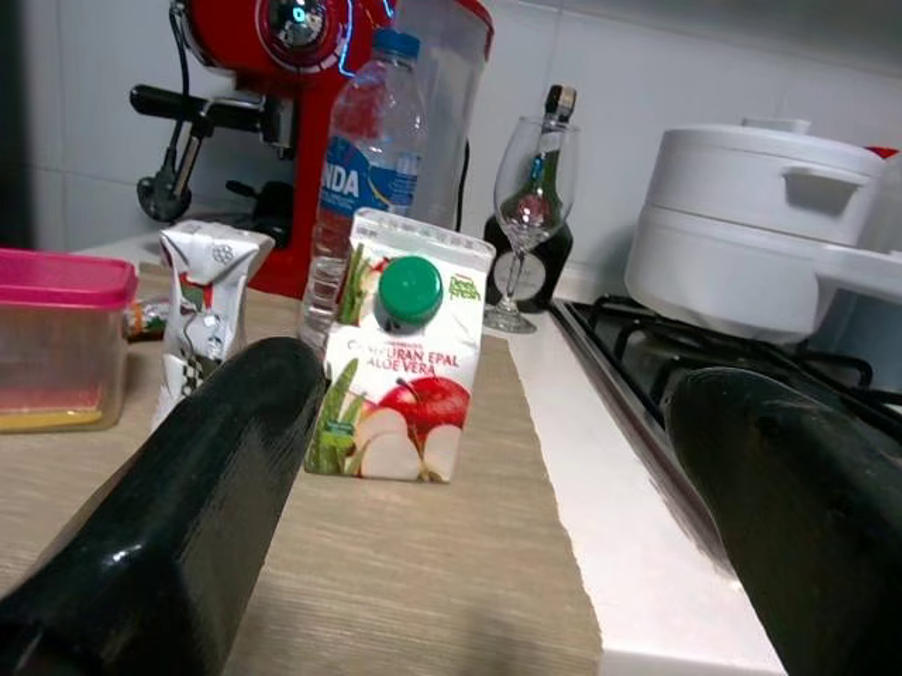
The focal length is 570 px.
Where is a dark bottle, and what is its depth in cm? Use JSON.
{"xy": [543, 266], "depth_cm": 62.0}
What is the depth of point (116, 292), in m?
0.246
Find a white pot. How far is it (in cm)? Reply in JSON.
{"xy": [771, 179], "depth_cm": 46.9}
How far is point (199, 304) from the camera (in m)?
0.237
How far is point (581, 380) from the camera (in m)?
0.459
